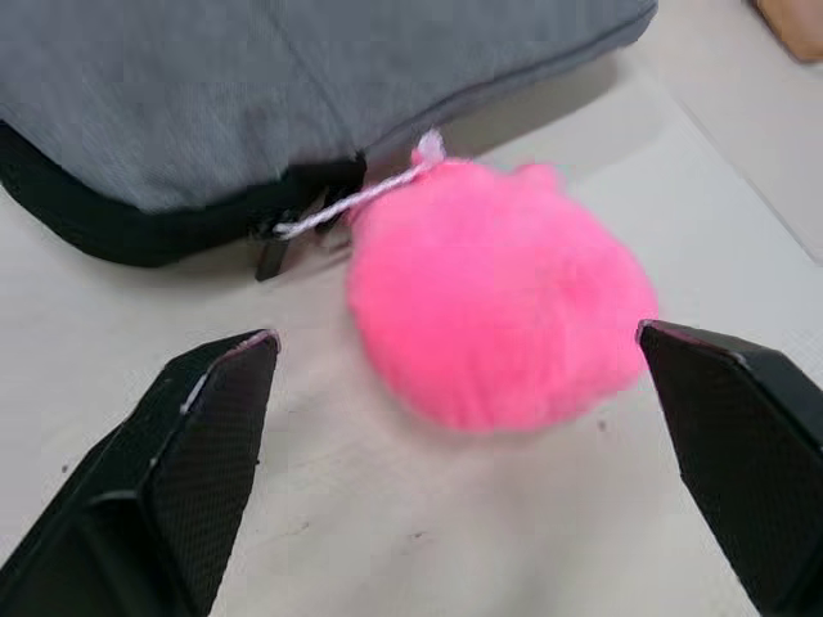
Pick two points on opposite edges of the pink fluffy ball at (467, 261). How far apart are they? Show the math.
True size ≈ 8.4 cm
Edges: (404, 172), (575, 413)
Size in the image = sqrt((575 - 404)^2 + (413 - 172)^2) = 296 px
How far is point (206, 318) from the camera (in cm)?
14.7
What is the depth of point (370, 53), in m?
0.155
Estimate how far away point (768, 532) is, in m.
0.066
